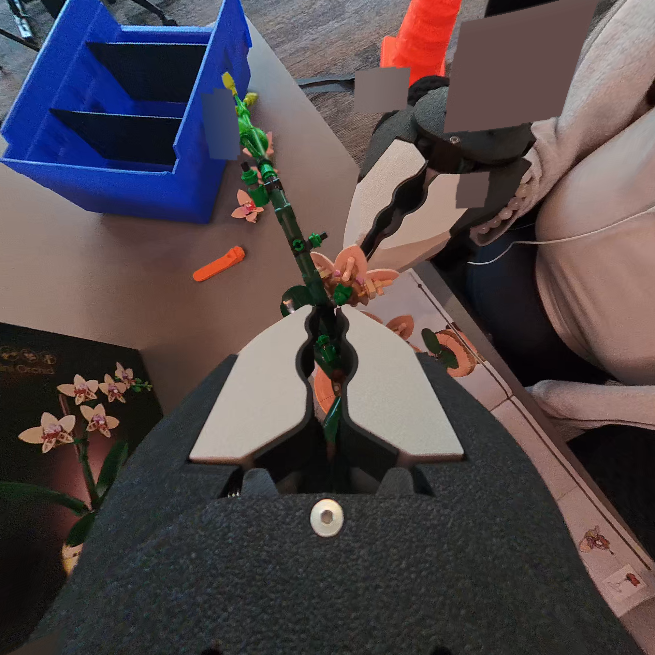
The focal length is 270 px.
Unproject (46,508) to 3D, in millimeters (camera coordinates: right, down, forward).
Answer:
(-179, 115, 175)

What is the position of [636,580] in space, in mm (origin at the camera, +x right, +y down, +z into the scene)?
(284, 232, 252)

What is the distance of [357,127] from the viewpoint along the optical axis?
125.0 centimetres

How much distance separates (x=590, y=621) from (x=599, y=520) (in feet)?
1.15

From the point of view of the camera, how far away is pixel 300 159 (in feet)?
1.30

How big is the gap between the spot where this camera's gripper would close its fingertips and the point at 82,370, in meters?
0.25

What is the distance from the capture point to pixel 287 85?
42.4cm

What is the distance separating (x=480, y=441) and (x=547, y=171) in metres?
0.32

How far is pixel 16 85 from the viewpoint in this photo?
144.7 centimetres

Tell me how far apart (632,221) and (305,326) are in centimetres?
28.4

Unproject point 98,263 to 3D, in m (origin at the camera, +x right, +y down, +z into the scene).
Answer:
(-0.319, -0.089, 0.383)

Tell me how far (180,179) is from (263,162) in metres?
0.23

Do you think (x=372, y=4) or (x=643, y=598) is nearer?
(x=643, y=598)

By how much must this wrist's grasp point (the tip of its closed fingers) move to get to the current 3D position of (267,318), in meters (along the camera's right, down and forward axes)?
(-0.076, -0.003, 0.202)

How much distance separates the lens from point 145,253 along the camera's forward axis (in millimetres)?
381

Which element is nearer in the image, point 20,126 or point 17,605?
point 17,605

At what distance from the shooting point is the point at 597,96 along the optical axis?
23.4 centimetres

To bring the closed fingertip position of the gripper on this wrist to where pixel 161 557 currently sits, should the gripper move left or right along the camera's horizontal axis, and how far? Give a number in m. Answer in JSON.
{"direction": "left", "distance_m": 0.027}

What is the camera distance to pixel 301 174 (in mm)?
389

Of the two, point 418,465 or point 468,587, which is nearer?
point 468,587

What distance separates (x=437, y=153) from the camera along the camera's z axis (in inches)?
6.80

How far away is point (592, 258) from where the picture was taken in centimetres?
24.4

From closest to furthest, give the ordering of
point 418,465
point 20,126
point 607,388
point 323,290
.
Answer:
1. point 418,465
2. point 323,290
3. point 607,388
4. point 20,126

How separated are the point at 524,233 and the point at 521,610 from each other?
1.335 feet

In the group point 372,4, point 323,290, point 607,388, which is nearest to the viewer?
point 323,290

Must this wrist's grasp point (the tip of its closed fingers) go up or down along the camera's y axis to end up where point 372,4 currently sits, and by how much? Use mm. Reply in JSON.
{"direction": "up", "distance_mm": 1646}

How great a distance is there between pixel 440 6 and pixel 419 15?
7.4 cm
